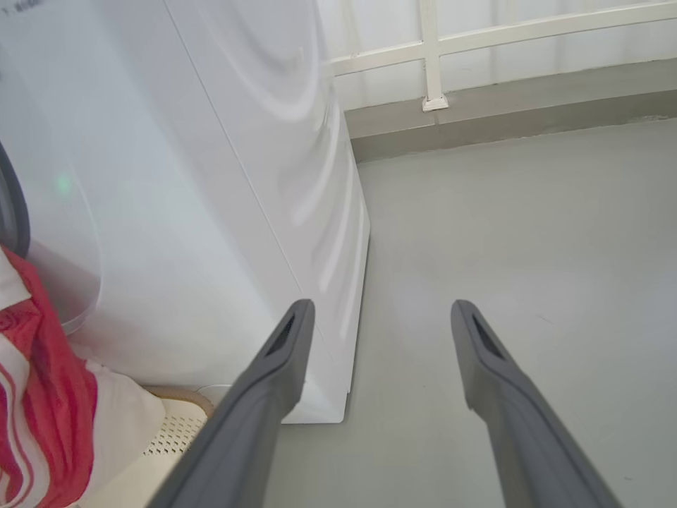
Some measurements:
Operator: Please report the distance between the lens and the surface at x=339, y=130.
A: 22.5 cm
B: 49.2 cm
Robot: B: 49.2 cm
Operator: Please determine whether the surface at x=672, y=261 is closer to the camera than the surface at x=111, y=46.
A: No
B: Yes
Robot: A: No
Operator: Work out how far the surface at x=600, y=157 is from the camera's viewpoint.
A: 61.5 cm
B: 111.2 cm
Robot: A: 61.5 cm
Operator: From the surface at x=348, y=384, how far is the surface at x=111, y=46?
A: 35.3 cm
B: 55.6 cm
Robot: A: 35.3 cm
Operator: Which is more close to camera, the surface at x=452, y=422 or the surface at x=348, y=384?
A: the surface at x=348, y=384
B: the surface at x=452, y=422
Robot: B: the surface at x=452, y=422
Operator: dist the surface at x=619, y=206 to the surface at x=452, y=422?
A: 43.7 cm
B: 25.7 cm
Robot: A: 43.7 cm
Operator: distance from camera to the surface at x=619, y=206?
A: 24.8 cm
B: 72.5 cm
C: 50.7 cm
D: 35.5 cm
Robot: C: 50.7 cm
